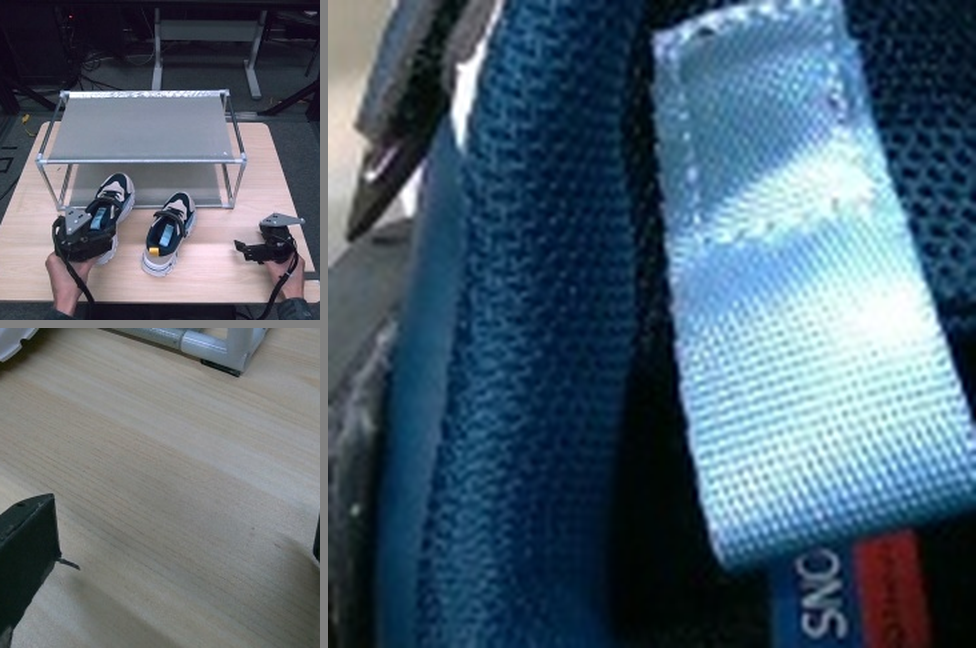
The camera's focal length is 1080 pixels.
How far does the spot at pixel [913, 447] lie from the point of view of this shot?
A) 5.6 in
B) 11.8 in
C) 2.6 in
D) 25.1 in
C)
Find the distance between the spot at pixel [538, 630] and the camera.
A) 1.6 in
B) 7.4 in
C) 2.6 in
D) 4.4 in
C)
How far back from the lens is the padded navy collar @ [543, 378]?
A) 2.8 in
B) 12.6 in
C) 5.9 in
A)
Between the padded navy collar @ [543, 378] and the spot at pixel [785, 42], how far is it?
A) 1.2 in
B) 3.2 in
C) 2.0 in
A)
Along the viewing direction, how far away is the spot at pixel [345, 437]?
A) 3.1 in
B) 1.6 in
A)
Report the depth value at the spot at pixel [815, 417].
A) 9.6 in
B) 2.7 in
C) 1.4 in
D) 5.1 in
B)
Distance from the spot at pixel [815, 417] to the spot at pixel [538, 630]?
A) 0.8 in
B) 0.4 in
A)
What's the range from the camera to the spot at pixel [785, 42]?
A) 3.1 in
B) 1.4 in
A)
